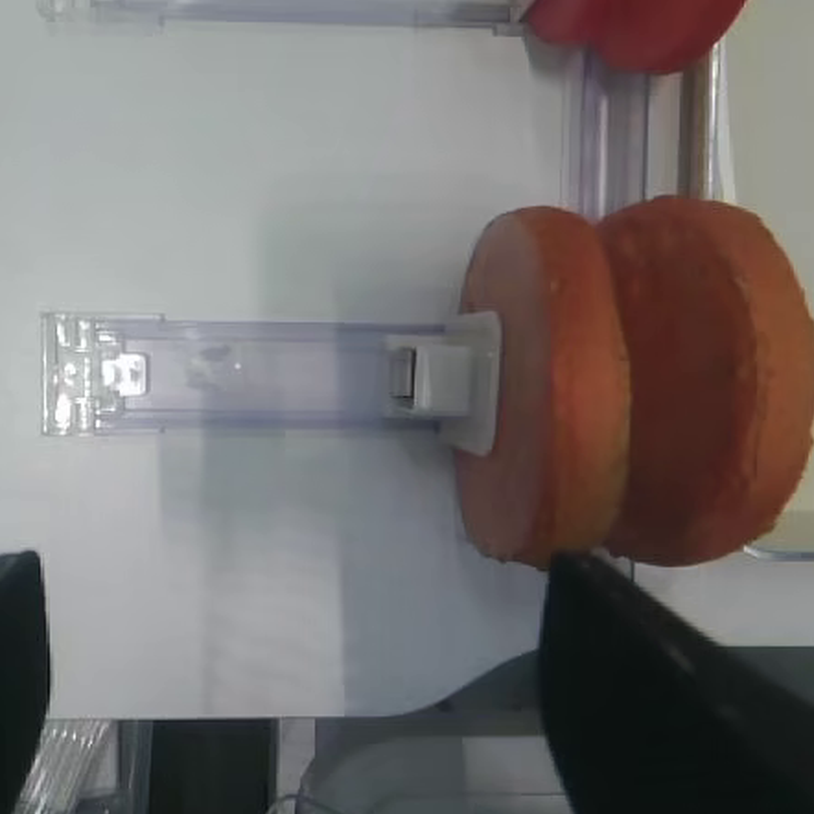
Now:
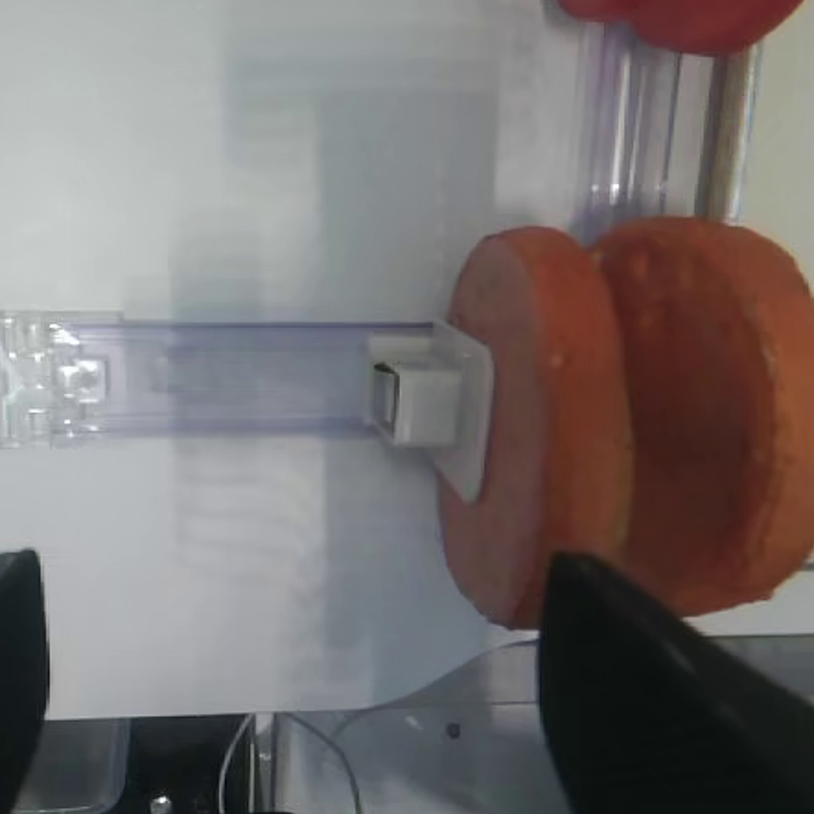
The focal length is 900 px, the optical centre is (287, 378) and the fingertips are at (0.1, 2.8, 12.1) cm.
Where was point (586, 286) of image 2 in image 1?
[582, 240]
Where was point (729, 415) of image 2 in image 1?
[713, 347]
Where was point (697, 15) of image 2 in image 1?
[655, 29]
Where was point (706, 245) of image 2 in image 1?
[682, 208]
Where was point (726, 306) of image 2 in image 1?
[702, 250]
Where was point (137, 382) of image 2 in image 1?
[174, 378]
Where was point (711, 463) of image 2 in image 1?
[704, 395]
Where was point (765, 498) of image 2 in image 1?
[753, 412]
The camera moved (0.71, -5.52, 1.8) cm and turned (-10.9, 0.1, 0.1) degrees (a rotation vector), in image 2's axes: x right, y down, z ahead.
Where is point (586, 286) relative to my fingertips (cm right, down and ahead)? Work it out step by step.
Match in image 1: (582, 240)
Lens distortion: small
With the camera's turn undone = (582, 240) rotated by (10.9, -0.1, -0.1) degrees = (594, 57)
Parallax in y = 57 - 286 = -229 px
Pixels from centre = 57 - 378 = -321 px
Depth = (focal length · move down - pixels from centre · move ahead) / parallax = (900 · (-5.52) - (-321) · 1.8) / (-229) = (-4968 - (-577.8)) / (-229) = -4390.2 / (-229) = 19.2 cm
Right of the camera = (x - centre x) · depth / focal length = (586 - 287) · 19.2 / 900 = 6.4 cm
Down from the camera = (y - centre y) · depth / focal length = (286 - 378) · 19.2 / 900 = -2.0 cm
Offset = (right, down, depth) - fingertips = (6.4, -2.0, 19.2) - (0.1, 2.8, 12.1) = (6.3, -4.8, 7.1) cm
Between the fingers? no
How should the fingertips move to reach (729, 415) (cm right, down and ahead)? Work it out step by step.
Match in image 1: (713, 347)
Lens distortion: small
With the camera's turn undone = (713, 347) rotated by (10.9, -0.1, -0.1) degrees = (722, 172)
Parallax in y = 172 - 415 = -243 px
Pixels from centre = 172 - 378 = -206 px
Depth = (focal length · move down - pixels from centre · move ahead) / parallax = (900 · (-5.52) - (-206) · 1.8) / (-243) = (-4968 - (-370.8)) / (-243) = -4597.2 / (-243) = 18.9 cm
Right of the camera = (x - centre x) · depth / focal length = (729 - 287) · 18.9 / 900 = 9.3 cm
Down from the camera = (y - centre y) · depth / focal length = (415 - 378) · 18.9 / 900 = 0.8 cm
Offset = (right, down, depth) - fingertips = (9.3, 0.8, 18.9) - (0.1, 2.8, 12.1) = (9.2, -2.0, 6.8) cm
Between the fingers? no
